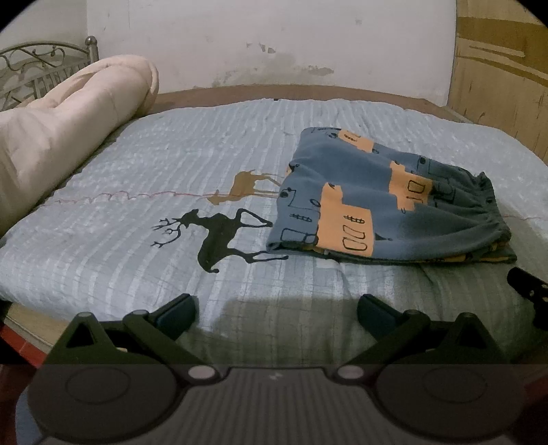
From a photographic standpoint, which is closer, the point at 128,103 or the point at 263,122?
the point at 263,122

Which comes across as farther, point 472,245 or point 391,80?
point 391,80

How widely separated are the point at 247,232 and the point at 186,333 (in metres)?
0.09

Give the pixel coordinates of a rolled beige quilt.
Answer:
(69,130)

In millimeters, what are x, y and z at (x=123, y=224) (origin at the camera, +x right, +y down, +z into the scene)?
(-150, -10, 215)

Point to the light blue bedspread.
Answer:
(171, 246)

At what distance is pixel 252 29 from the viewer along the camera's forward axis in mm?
1071

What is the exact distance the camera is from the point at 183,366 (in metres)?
0.06

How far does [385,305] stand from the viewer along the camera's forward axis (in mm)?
116

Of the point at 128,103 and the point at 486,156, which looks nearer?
the point at 486,156

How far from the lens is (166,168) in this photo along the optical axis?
0.32 meters

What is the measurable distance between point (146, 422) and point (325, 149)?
0.23m

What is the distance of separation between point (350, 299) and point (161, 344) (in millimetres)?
108

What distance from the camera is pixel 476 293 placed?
0.14m

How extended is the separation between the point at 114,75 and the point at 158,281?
734mm

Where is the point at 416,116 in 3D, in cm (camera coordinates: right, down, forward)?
(32.9, -28.2, 49.4)

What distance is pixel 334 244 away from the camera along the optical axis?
0.16 metres

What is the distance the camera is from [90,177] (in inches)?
13.39

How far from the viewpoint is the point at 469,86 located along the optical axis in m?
0.90

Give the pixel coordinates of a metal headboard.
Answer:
[38, 65]
